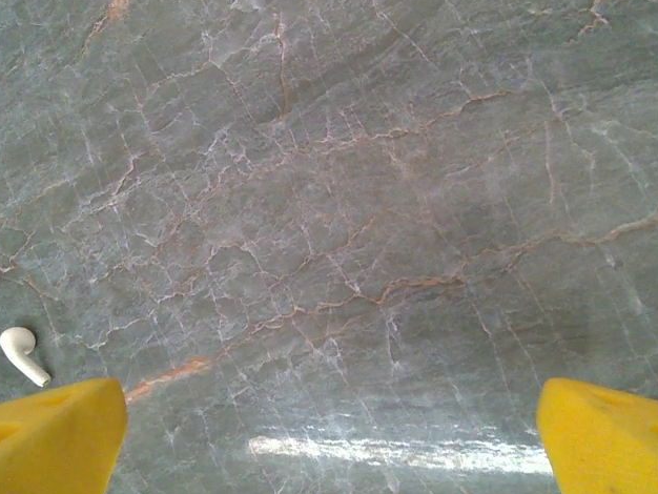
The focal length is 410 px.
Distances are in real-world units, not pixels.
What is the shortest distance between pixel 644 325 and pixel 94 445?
0.497 feet

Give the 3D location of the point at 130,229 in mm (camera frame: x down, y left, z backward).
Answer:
(-8, 91, -188)

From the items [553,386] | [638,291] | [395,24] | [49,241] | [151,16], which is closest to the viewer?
[553,386]

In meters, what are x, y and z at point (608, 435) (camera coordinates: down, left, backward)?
(0.033, -0.049, -0.072)

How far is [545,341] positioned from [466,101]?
0.084 m

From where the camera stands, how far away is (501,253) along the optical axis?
13.7 cm

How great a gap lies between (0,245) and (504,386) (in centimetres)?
25.1

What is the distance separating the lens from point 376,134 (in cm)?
14.9

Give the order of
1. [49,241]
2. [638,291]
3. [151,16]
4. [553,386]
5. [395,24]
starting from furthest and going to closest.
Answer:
[49,241] > [151,16] > [395,24] > [638,291] > [553,386]

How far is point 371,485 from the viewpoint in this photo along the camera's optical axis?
0.509 feet

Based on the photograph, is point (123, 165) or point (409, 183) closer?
point (409, 183)

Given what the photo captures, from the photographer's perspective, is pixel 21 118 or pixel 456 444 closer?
pixel 456 444

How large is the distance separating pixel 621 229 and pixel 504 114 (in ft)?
0.169

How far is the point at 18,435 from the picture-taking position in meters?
0.067

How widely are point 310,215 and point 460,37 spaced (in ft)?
0.269

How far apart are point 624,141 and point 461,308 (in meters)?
0.072

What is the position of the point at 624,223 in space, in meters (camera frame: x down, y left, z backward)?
(-0.007, -0.092, -0.126)

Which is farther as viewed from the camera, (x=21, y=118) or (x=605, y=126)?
(x=21, y=118)

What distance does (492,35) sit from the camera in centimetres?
13.6

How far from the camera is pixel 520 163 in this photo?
134 mm

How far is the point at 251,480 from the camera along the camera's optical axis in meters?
0.172

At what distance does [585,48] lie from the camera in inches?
5.00

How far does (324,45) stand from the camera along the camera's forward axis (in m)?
0.155
